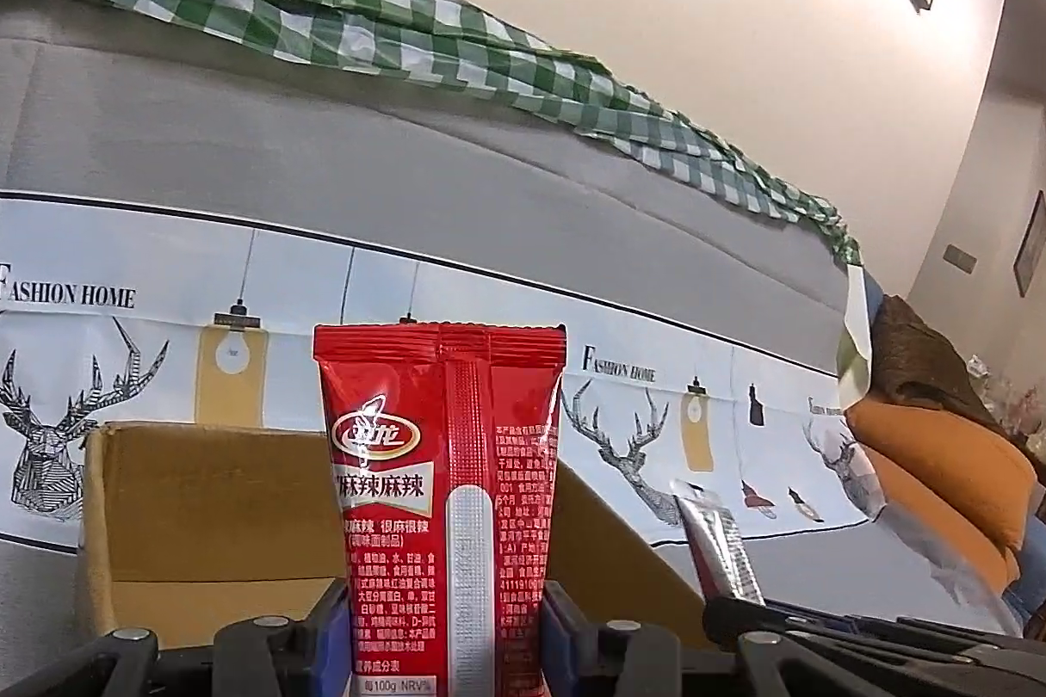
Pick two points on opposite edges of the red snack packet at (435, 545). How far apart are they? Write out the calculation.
Real size ~ 4.2 cm
Endpoints: (345, 543), (549, 549)
Size in the image = sqrt((549 - 345)**2 + (549 - 543)**2) = 204 px
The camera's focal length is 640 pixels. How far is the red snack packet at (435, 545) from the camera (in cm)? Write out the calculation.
Distance = focal length * real size / size in the image = 640 * 4.2 / 204 = 13.2 cm
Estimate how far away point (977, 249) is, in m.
2.11
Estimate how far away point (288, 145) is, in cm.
49.8
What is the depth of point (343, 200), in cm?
54.2
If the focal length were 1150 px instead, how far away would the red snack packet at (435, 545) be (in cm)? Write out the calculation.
Distance = focal length * real size / size in the image = 1150 * 4.2 / 204 = 23.7 cm
